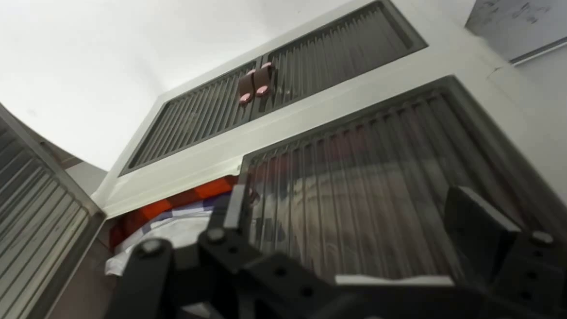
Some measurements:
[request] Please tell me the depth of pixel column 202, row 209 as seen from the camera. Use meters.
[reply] 0.409 meters, roughly.
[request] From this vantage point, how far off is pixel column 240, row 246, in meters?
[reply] It's about 0.111 meters away.
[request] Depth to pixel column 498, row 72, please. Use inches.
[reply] I'd estimate 10.5 inches.
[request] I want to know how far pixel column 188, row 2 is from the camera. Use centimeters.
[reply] Close to 57.8 centimeters.
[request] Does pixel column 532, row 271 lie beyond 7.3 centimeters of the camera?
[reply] Yes.
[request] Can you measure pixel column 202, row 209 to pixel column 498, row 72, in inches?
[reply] Straight line: 12.4 inches.
